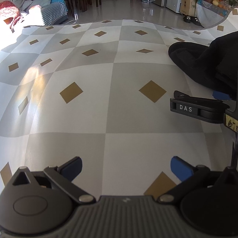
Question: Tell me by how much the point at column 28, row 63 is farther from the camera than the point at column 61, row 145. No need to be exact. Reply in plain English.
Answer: Just about 8 in.

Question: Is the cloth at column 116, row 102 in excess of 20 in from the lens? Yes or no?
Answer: no

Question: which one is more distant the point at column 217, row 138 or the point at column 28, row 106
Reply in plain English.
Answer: My answer is the point at column 28, row 106.

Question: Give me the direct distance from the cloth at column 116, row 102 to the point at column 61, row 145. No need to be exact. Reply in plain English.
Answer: Around 5 in, point to point.

